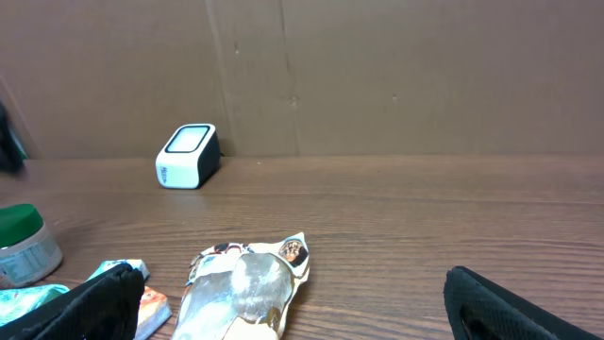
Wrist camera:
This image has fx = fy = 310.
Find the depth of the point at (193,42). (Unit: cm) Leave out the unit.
60.3
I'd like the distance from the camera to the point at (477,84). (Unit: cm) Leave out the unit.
52.0
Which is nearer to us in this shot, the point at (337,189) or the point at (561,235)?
point at (561,235)
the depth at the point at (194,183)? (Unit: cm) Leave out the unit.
55.8
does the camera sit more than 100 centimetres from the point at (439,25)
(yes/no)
no
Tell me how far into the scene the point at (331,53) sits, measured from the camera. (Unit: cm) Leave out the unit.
55.2
